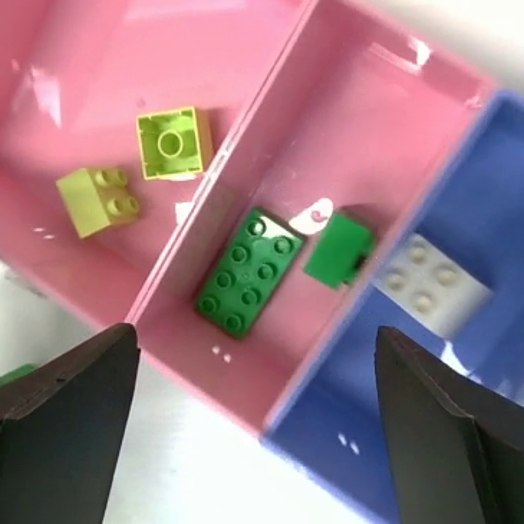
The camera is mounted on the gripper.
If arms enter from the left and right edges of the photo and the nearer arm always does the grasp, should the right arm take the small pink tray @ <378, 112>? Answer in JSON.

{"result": "yes"}

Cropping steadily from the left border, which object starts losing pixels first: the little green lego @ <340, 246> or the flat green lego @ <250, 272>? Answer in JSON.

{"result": "the flat green lego"}

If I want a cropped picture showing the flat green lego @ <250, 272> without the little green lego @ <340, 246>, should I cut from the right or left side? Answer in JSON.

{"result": "right"}

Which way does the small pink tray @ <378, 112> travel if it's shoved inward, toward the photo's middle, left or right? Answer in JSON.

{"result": "left"}

